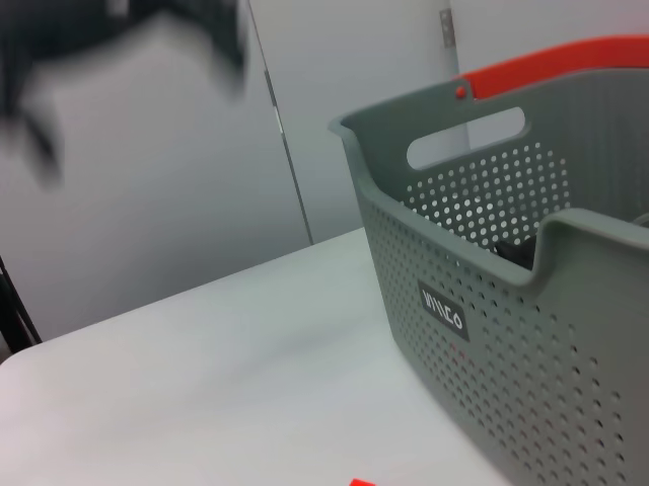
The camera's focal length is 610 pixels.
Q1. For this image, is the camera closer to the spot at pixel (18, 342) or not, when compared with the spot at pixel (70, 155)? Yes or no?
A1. no

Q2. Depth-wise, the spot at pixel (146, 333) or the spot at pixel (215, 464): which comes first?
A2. the spot at pixel (215, 464)

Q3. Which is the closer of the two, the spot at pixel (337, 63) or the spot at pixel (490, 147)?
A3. the spot at pixel (490, 147)

